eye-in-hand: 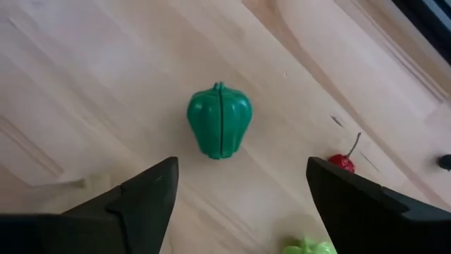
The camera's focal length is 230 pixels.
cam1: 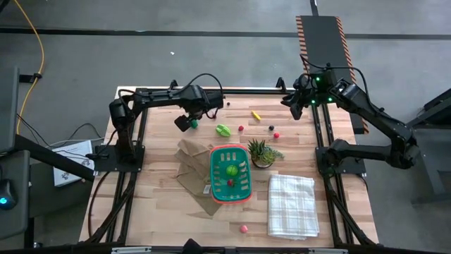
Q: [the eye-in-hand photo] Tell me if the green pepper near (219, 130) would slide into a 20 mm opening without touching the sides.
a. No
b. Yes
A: a
